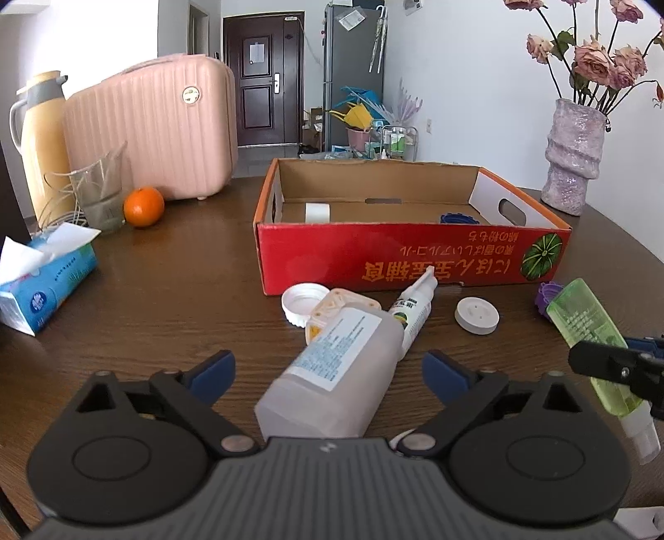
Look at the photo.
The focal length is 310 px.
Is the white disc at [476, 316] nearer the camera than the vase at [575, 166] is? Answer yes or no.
Yes
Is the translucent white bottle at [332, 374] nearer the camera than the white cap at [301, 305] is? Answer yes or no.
Yes
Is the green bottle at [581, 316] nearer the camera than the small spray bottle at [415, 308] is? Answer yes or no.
Yes
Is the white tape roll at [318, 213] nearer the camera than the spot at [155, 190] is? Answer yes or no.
Yes
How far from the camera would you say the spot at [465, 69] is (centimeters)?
116.4 cm
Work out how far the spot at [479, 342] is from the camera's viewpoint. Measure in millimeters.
229 mm
